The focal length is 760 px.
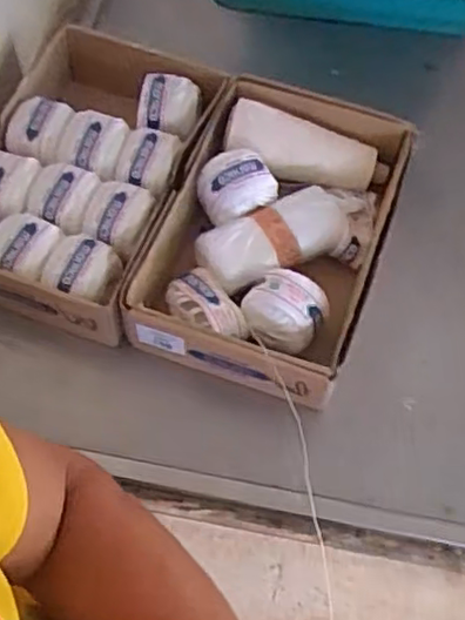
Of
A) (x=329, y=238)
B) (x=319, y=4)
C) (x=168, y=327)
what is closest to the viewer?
(x=168, y=327)

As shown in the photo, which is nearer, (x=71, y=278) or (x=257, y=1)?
(x=71, y=278)

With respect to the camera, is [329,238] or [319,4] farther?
[319,4]

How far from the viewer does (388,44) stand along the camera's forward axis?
0.91m

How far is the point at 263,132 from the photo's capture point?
0.77 metres

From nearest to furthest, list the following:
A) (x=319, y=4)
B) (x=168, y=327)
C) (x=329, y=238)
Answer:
(x=168, y=327) → (x=329, y=238) → (x=319, y=4)

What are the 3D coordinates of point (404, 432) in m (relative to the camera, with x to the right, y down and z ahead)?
(0.158, 0.113, 0.694)

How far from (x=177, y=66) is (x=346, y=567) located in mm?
512

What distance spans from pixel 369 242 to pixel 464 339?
13.4cm

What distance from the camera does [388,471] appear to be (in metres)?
0.67

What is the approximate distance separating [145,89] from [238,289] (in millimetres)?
230

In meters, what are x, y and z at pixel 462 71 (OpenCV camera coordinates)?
(0.264, -0.273, 0.896)

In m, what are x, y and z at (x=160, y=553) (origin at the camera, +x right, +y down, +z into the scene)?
(-0.040, 0.134, 0.411)

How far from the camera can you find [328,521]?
2.166 feet

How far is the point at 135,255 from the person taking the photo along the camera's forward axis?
694mm

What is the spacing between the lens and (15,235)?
2.263ft

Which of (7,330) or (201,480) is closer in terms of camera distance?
(201,480)

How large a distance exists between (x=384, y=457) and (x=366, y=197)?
261 mm

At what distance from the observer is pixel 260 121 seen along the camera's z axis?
2.531ft

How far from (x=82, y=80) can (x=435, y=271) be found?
0.42 meters

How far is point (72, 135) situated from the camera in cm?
73.7

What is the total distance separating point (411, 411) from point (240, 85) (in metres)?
0.36

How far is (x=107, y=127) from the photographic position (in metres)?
0.74
